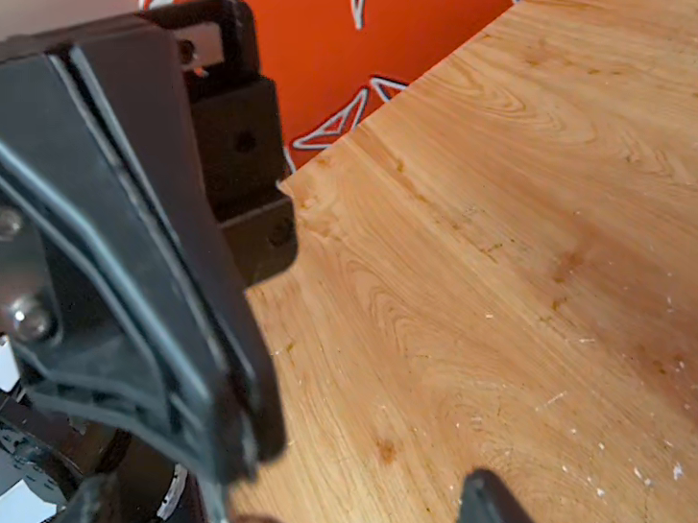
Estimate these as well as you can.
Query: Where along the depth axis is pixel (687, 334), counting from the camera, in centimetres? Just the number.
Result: 39.9
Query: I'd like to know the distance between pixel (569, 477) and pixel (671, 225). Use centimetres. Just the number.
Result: 17.4
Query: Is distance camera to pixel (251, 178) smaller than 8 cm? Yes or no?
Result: no
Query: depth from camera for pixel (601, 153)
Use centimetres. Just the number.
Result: 51.9
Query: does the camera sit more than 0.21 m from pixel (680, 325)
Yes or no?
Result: yes
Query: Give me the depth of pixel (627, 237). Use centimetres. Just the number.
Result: 45.9
